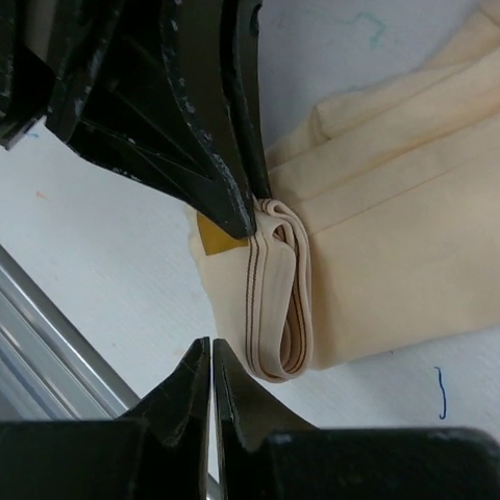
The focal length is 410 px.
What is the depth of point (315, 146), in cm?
16.6
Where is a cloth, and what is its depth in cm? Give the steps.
Location: (396, 240)
Opposite edges: (356, 92), (421, 340)
Apparent size = √((421 − 356)² + (340 − 92)²) = 256 px
Real size ≈ 10.1 cm
Depth = focal length × real size ÷ apparent size = 410 × 10.1 ÷ 256 = 16.2 cm
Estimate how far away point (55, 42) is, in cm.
9.5
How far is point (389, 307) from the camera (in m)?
0.168
